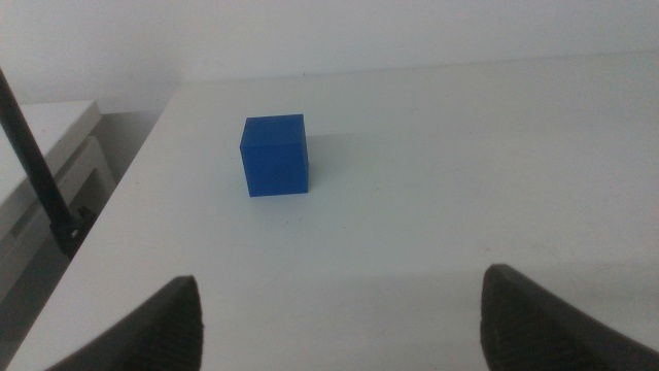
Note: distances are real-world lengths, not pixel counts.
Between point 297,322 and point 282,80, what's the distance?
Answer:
about 0.405 m
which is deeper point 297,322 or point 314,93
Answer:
point 314,93
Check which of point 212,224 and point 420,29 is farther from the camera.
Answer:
point 420,29
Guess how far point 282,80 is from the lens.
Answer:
about 0.620 m
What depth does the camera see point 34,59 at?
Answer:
about 0.589 m
